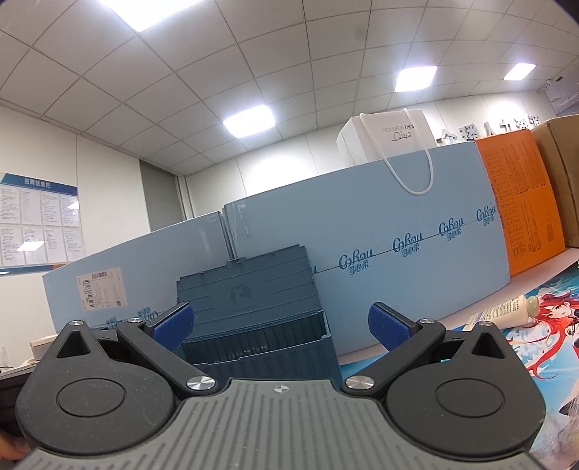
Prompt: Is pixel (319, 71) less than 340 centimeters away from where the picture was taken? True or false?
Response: true

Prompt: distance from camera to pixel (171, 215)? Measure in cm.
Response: Its depth is about 366.9 centimeters.

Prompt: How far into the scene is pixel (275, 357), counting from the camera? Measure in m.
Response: Looks like 0.227 meters.

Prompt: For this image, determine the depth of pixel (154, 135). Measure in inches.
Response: Close to 108.4 inches.

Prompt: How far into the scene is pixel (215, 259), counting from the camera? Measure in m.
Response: Depth: 0.416 meters.

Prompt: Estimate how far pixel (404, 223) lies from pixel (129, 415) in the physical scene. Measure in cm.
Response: It comes to 40.4 centimeters.

